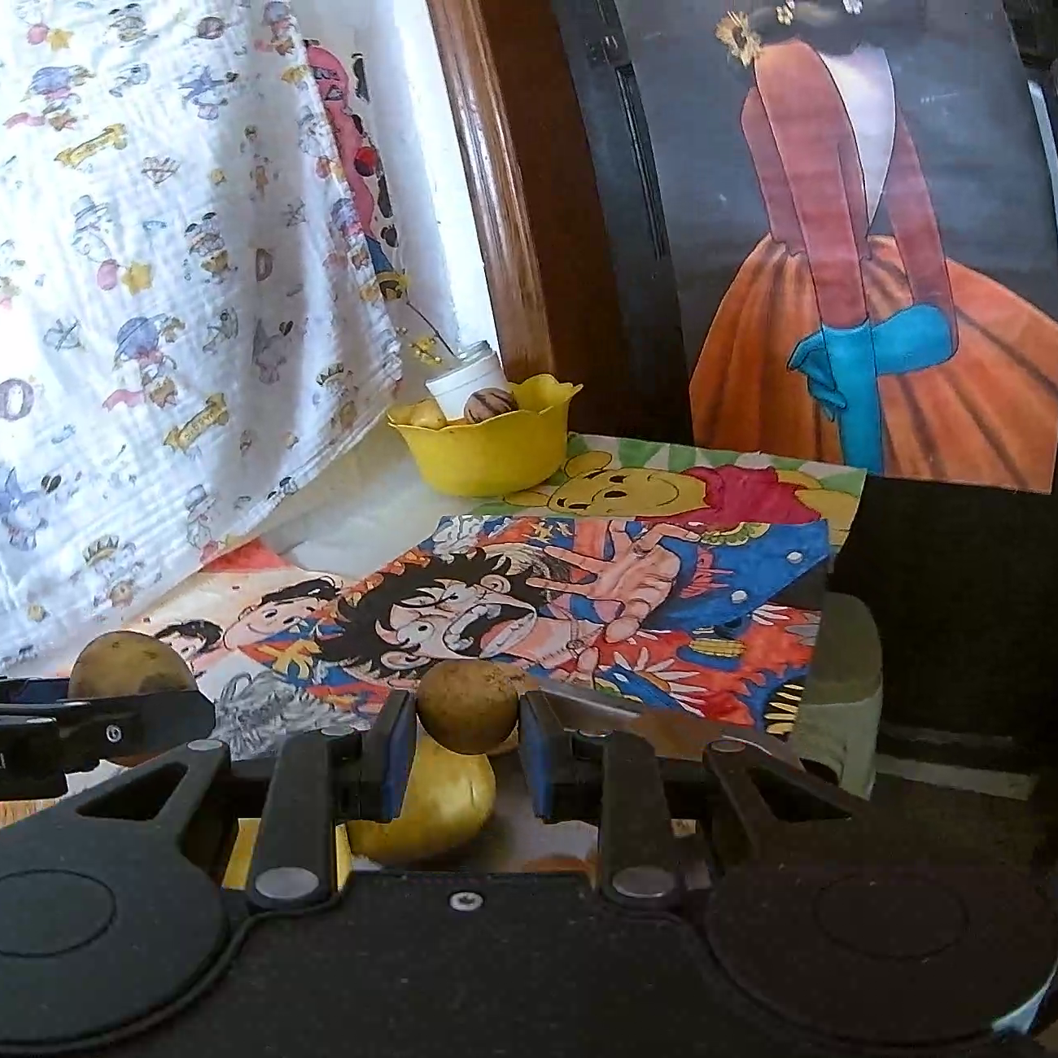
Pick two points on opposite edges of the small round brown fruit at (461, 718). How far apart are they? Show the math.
True span: about 2.3 cm
Edges: (451, 751), (480, 660)
Span in pixels = sqrt((480 - 451)^2 + (751 - 660)^2) = 96 px
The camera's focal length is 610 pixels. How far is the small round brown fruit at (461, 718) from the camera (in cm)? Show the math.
Depth = focal length * true span / span in pixels = 610 * 2.3 / 96 = 14.6 cm
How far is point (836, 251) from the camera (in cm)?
62.7
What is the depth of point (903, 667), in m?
0.818
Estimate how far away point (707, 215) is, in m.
0.709
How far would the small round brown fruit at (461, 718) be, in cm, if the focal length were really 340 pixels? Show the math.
Depth = focal length * true span / span in pixels = 340 * 2.3 / 96 = 8.1 cm
